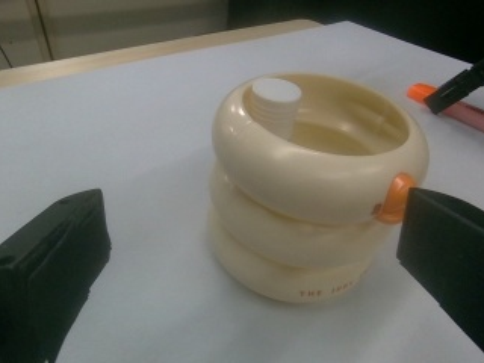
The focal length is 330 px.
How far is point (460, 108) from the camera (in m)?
0.361
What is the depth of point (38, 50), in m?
1.313
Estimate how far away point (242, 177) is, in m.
0.144
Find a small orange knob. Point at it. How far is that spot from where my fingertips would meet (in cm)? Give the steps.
Where the fingertips would meet: at (249, 203), depth ≈ 11.4 cm
Small orange knob: at (394, 207), depth ≈ 12.8 cm
Forward = object depth - fingertip depth = 12.8 - 11.4 = 1.4 cm
Right of the fingertips ≈ 5.8 cm
Down from the fingertips ≈ 0.3 cm
Total distance = √(forward² + right² + down²) = √(1.4² + 5.8² + 0.3²) = 6.0 cm
